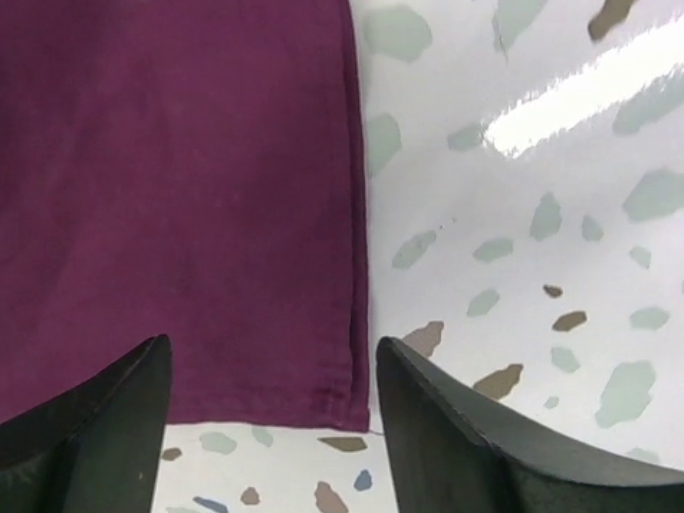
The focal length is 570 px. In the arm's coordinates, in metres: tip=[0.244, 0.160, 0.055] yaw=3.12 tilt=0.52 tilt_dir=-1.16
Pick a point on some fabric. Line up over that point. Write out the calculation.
Fabric: pixel (86, 147)
Where the gripper would land: (303, 290)
Error right in the picture: about -0.066 m
Error up in the picture: about 0.046 m
Picture right, in the arm's axes = (cos(yaw), sin(yaw)) = (cos(3.12), sin(3.12)) = (-1.000, 0.022)
Picture up, in the arm's axes = (-sin(yaw), cos(yaw)) = (-0.022, -1.000)
Move = error right * picture right + error up * picture up = -0.066 * (-1.000, 0.022) + 0.046 * (-0.022, -1.000) = (0.065, -0.047) m
Target = tip + move = (0.244, 0.160) + (0.065, -0.047) = (0.309, 0.113) m
Length of the move = sqrt(0.065^2 + (-0.047)^2) = 0.080 m
Lined up already (within 0.02 m)? 0.080 >= 0.02, so no
